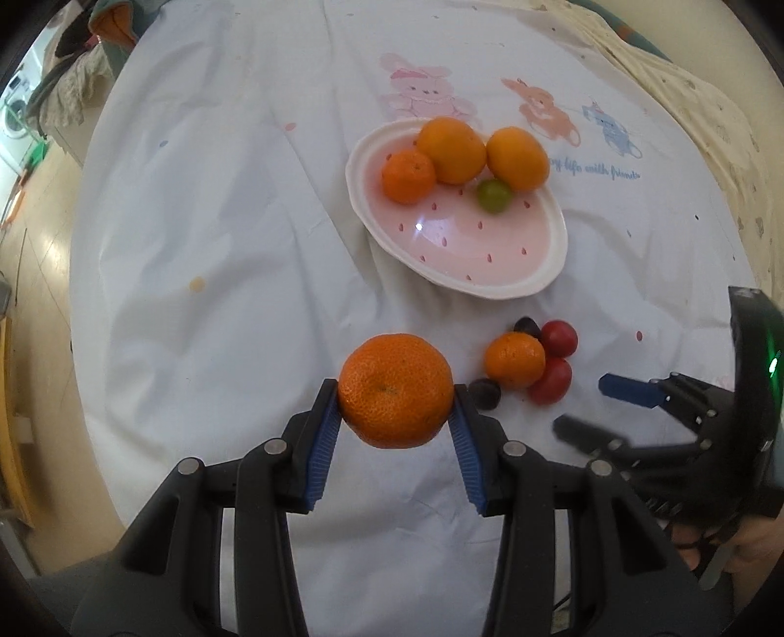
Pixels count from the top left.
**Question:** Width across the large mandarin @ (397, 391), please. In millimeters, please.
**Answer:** The large mandarin @ (397, 391): about 43 mm.

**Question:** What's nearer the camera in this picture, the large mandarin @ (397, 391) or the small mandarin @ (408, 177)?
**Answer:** The large mandarin is closer to the camera.

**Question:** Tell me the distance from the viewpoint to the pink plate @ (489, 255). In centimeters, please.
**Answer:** 23.8 cm or so.

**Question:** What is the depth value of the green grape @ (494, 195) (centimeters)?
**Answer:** It's about 23.9 cm away.

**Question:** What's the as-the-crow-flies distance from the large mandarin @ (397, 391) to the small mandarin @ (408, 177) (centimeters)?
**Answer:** It's about 16.6 cm.

